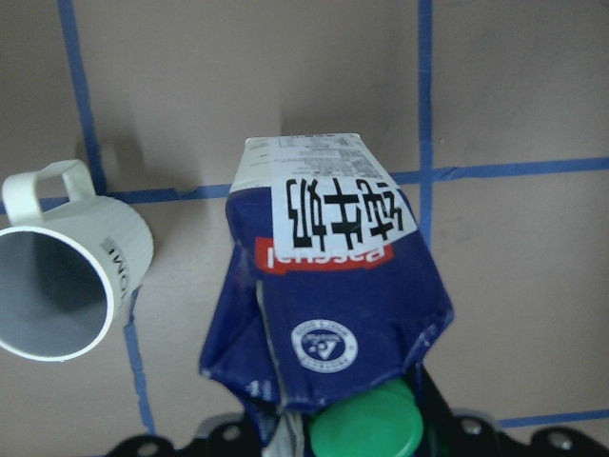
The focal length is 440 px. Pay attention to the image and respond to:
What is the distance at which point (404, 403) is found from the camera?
0.123 meters

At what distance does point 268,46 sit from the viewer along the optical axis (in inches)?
12.09

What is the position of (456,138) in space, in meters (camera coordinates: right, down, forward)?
(0.112, -0.067, 0.332)

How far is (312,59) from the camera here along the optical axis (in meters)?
0.311

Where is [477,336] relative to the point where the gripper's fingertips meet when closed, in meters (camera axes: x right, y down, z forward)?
(0.135, 0.035, 0.221)

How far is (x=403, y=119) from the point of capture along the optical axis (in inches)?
12.83

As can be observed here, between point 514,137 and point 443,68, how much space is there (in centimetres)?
7.6

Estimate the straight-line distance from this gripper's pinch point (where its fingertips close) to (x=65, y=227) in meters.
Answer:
0.188

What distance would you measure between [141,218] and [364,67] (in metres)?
0.200

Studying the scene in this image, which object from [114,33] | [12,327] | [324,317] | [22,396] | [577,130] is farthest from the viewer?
[22,396]

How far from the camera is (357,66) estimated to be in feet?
1.029

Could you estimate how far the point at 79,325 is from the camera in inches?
11.63

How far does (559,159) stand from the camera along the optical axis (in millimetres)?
340

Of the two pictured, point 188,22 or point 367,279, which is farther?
point 188,22

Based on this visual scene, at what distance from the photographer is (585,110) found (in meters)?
0.330

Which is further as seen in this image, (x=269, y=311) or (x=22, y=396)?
(x=22, y=396)

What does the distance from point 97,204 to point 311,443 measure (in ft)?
0.821

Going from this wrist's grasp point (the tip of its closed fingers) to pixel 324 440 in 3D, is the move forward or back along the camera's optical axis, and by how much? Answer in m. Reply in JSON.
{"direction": "back", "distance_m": 0.039}

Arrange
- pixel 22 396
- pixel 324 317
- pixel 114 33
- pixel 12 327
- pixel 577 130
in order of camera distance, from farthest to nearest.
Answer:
pixel 22 396
pixel 577 130
pixel 114 33
pixel 12 327
pixel 324 317

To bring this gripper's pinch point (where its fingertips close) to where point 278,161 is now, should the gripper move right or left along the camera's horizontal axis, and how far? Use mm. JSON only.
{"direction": "left", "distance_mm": 25}

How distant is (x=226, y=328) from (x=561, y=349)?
37.3 centimetres

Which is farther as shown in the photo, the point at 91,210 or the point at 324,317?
the point at 91,210

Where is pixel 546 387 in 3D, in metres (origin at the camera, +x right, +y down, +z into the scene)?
(0.217, 0.143, 0.399)

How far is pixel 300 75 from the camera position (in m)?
0.314

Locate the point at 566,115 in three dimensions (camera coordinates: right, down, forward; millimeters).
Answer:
(195, -85, 330)

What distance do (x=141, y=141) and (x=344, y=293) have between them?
0.244 m

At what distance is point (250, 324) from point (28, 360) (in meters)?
0.340
